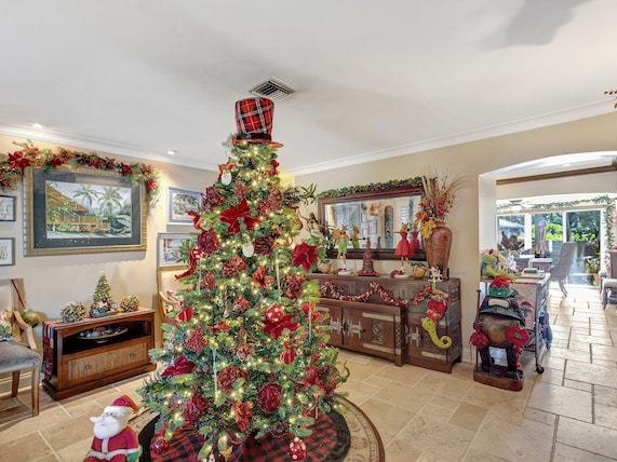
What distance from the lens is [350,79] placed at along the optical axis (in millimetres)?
2291

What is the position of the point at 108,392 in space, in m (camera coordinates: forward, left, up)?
(3.13, 1.90, -1.54)

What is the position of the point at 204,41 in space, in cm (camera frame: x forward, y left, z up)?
(183, 58, 106)

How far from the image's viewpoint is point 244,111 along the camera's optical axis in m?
2.20

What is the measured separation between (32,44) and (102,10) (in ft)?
2.02

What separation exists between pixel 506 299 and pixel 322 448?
2223 millimetres

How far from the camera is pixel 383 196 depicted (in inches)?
167

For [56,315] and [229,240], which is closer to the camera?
[229,240]

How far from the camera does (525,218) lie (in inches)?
401

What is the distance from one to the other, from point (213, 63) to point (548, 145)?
309 centimetres

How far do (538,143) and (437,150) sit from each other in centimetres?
98

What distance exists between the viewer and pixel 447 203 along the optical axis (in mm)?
3684

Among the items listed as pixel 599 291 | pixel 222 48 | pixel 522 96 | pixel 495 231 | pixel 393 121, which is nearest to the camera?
pixel 222 48

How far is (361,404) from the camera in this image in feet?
9.13

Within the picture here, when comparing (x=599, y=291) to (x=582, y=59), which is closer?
(x=582, y=59)

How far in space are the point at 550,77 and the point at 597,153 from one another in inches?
43.6

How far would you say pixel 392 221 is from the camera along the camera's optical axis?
4182mm

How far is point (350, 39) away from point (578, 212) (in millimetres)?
10730

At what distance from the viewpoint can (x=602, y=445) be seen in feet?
7.01

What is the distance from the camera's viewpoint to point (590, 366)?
3431mm

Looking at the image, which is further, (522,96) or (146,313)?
(146,313)

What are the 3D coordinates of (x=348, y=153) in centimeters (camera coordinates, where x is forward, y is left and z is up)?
(431, -53, 102)

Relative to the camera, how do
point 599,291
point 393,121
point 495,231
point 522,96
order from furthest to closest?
point 599,291 → point 495,231 → point 393,121 → point 522,96
